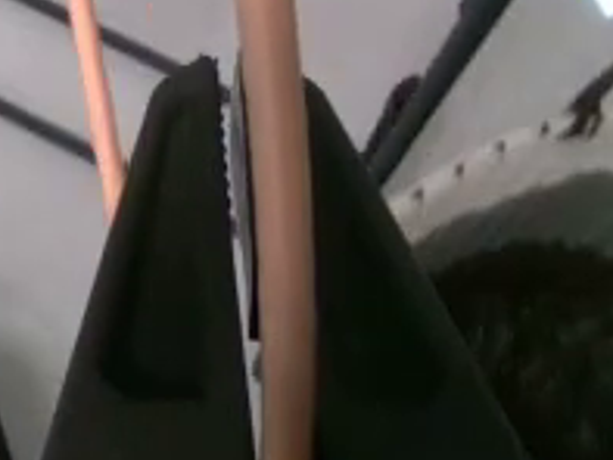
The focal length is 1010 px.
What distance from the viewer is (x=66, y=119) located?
1.174 m

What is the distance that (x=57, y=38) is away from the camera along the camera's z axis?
3.934ft

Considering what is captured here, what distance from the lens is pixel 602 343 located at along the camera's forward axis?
116.3cm

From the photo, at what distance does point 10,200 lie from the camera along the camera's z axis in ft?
3.721

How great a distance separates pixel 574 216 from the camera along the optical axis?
1.014 m

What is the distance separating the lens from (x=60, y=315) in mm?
1108

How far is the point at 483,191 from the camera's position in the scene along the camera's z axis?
81.8cm
